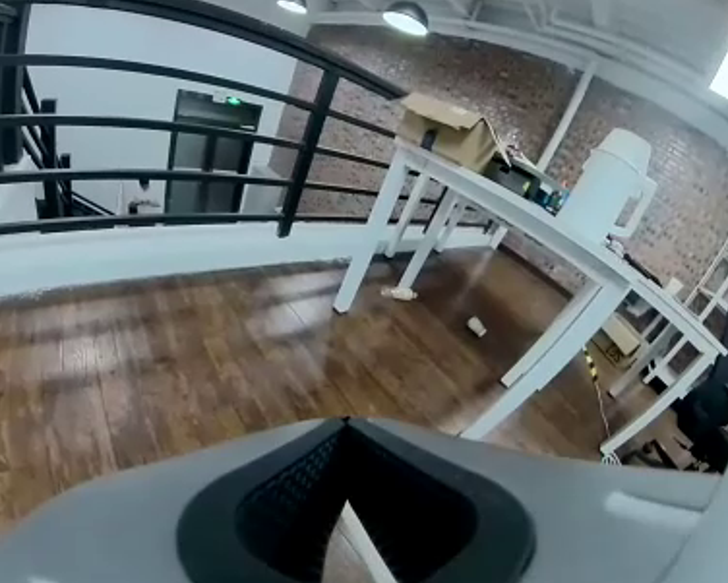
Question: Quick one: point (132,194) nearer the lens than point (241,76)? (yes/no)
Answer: yes

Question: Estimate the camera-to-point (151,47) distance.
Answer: 3.11 meters

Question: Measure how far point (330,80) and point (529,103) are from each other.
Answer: 3.20 meters

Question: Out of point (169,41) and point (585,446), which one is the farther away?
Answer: point (169,41)

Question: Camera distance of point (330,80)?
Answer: 1.04 meters

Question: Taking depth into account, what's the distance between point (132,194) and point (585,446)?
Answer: 6.21 meters

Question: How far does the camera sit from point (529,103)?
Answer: 2.94 meters

